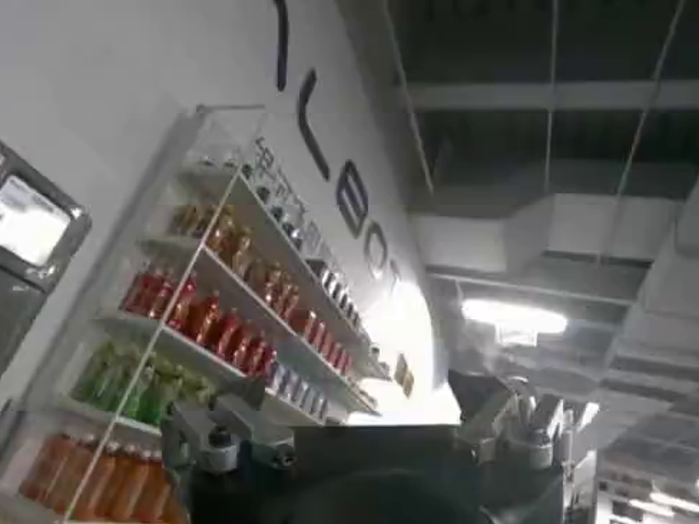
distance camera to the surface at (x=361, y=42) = 3.49 m
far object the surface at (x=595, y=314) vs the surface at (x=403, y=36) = the surface at (x=595, y=314)
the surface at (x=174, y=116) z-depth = 1.94 m
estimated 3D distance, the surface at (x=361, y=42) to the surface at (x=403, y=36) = 0.69 m
